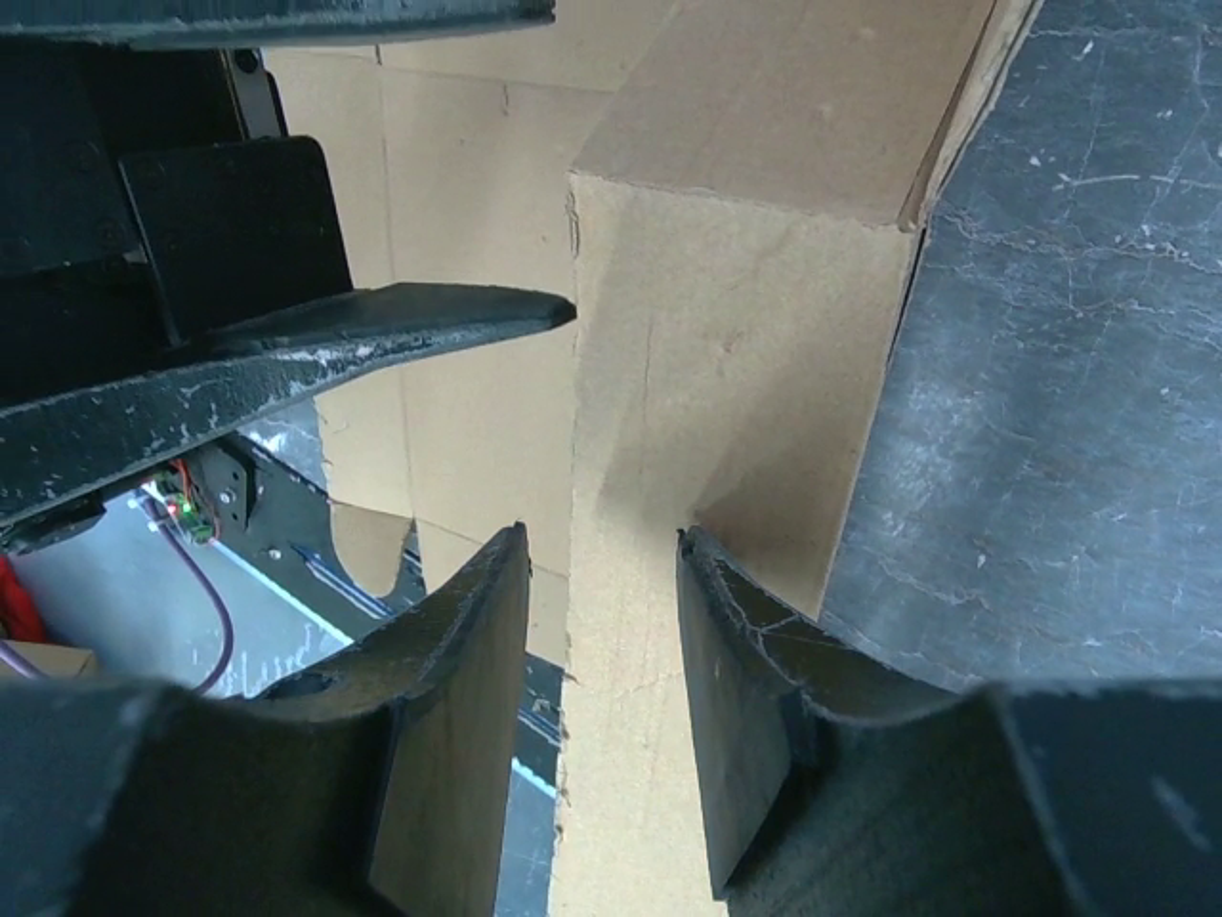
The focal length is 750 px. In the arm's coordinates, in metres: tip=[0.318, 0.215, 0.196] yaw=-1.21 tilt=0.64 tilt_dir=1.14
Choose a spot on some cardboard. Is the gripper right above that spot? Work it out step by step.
Cardboard: at (766, 163)
Where the gripper would land: (627, 519)
Error right in the picture ≈ 0.022 m
Error up in the picture ≈ 0.071 m
Picture right, in the arm's axes = (cos(yaw), sin(yaw)) = (cos(-1.21), sin(-1.21)) = (0.353, -0.936)
Picture up, in the arm's axes = (-sin(yaw), cos(yaw)) = (0.936, 0.353)
Move = error right × picture right + error up × picture up = 0.022 × (0.353, -0.936) + 0.071 × (0.936, 0.353) = (0.074, 0.004) m
New position = tip + move = (0.318, 0.215) + (0.074, 0.004) = (0.392, 0.219) m
Length of the move = √(0.074² + 0.004²) = 0.074 m
Lined up (within 0.02 m)? 0.074 ≥ 0.02, so no
